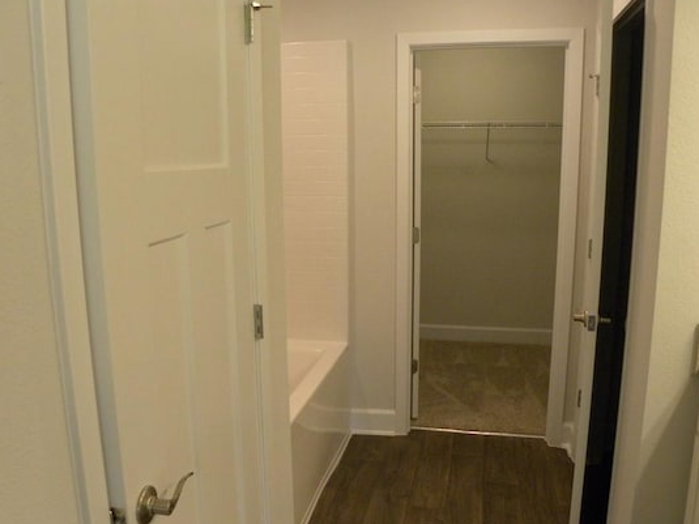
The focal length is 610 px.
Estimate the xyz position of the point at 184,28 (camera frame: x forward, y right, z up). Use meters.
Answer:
(1.16, -0.31, 0.44)

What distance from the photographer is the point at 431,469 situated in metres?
3.00

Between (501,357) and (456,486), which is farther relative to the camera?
(501,357)

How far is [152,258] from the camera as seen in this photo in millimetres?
1034

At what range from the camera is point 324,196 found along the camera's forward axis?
3212mm

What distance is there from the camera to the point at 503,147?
4.74 metres

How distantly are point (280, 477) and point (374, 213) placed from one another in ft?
5.62

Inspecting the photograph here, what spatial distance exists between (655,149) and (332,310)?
187 centimetres

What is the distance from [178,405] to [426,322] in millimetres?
4062

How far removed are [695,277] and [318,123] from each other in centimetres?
197

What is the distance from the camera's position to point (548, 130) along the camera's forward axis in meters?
4.64

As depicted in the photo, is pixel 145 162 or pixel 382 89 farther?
pixel 382 89

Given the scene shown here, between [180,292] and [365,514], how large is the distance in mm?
1825

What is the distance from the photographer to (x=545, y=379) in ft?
13.7

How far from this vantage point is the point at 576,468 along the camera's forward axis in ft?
7.32

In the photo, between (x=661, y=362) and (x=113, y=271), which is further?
(x=661, y=362)

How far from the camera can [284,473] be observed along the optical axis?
1841 mm

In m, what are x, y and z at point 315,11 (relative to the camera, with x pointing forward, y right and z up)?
(3.13, -0.17, 1.26)

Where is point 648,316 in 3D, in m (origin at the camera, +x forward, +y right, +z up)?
(1.82, 0.88, -0.16)

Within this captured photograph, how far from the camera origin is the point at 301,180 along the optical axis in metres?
3.23

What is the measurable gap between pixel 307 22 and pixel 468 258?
7.98 ft

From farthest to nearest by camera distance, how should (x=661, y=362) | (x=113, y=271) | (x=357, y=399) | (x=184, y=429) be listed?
(x=357, y=399) > (x=661, y=362) > (x=184, y=429) > (x=113, y=271)

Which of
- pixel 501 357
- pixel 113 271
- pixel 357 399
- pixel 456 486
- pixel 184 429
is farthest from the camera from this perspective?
pixel 501 357
